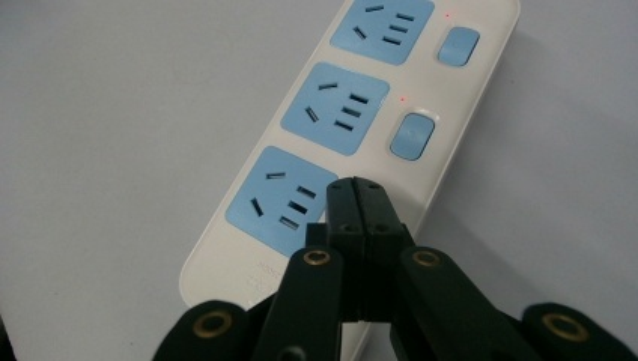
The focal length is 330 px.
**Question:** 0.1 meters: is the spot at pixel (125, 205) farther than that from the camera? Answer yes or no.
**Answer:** Yes.

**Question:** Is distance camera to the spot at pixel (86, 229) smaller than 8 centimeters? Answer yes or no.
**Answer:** No.

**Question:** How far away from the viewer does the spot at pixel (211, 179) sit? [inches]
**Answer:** The spot at pixel (211, 179) lies at roughly 6.6 inches from the camera.

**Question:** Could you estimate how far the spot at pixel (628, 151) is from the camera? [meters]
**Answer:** The estimated depth of the spot at pixel (628, 151) from the camera is 0.127 meters.

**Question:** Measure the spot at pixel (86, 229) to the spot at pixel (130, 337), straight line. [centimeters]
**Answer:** Straight-line distance, the spot at pixel (86, 229) to the spot at pixel (130, 337): 6.6 centimeters.

